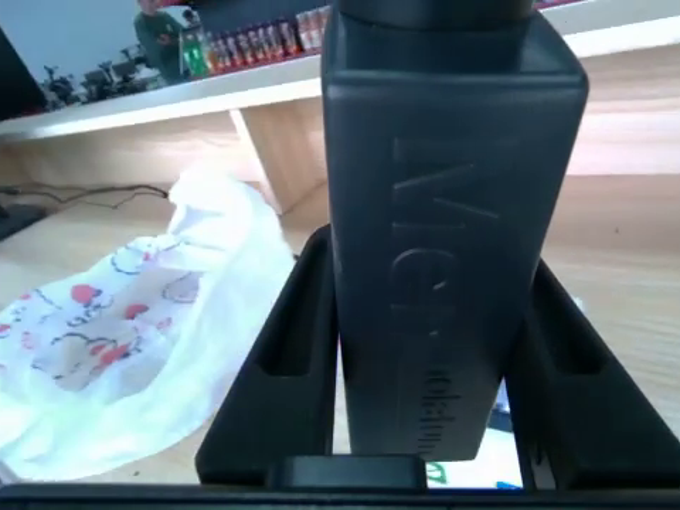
> Could you check if point (564, 407) is closer to the camera than 5 in? Reply YES or NO.
YES
> Along the viewing direction, how far away is point (466, 404)? [inches] Leave out the unit.
4.0
> Of the two, point (410, 407) and point (24, 339), which one is farther back?
point (24, 339)
> Does point (356, 282) appear deeper in the image than point (81, 284)? Reply YES or NO.
NO
> Range to point (206, 251)? [inches] Leave out the unit.
21.5
> Point (466, 404) from point (356, 282), distance? [inches] Leave out the unit.
1.8
